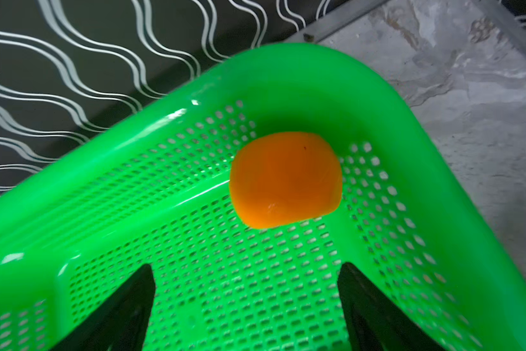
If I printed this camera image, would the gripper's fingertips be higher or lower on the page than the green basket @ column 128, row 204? lower
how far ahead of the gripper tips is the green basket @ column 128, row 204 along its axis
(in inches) approx. 3.5 inches
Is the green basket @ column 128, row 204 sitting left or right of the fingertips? left
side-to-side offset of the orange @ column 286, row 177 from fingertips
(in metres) 0.020 metres to the right
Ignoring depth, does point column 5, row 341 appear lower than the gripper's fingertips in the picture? yes
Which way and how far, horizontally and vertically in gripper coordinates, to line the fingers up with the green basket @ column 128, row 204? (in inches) 4.2 inches to the left; 1.3 inches down
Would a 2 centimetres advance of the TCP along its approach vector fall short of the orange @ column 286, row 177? yes
